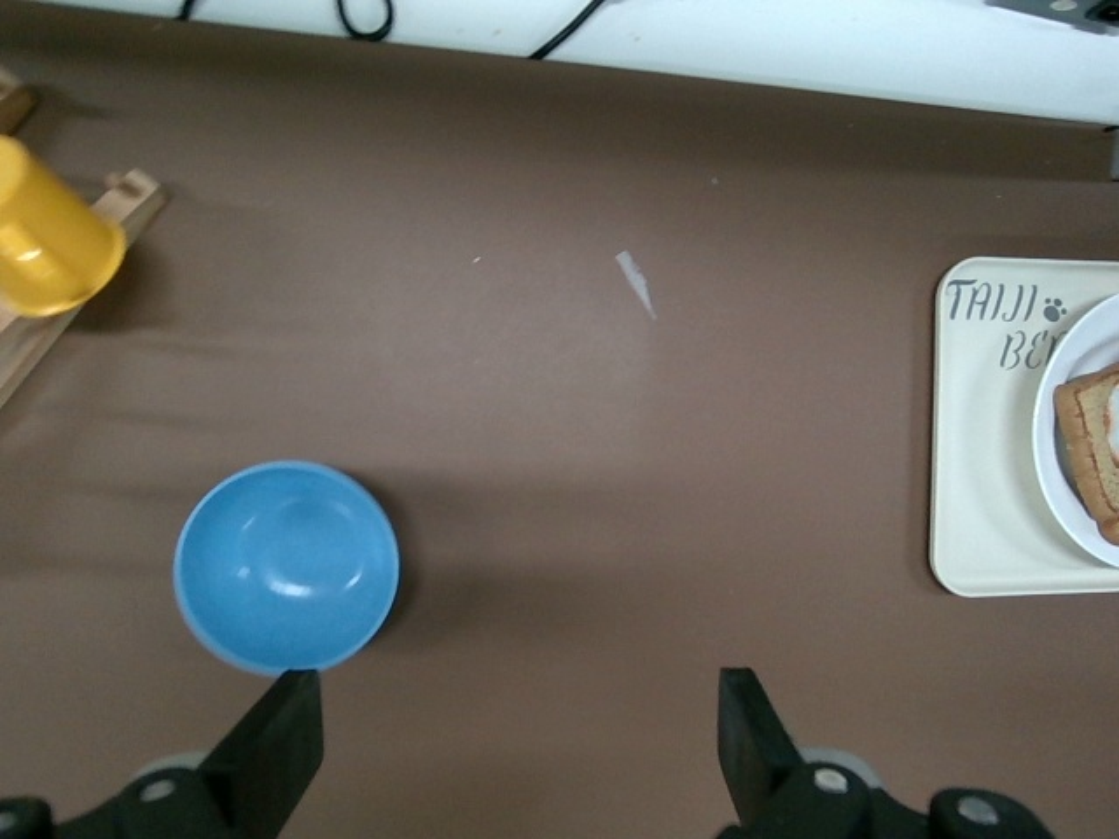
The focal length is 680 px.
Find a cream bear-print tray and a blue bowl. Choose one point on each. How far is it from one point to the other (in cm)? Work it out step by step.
Cream bear-print tray: pixel (1004, 310), depth ≈ 52.8 cm
Blue bowl: pixel (285, 558), depth ≈ 45.6 cm
Gap in the image plane ≈ 56.4 cm
Depth gap = 52.8 - 45.6 = 7.2 cm
Total distance = √(gap in the image plane² + depth gap²) = √(56.4² + 7.2²) = 56.9 cm
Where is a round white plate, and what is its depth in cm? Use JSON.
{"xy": [1090, 348], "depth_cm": 52.8}
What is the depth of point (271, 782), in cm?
12.5
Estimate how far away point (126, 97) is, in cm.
44.9
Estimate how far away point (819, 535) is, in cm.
51.6
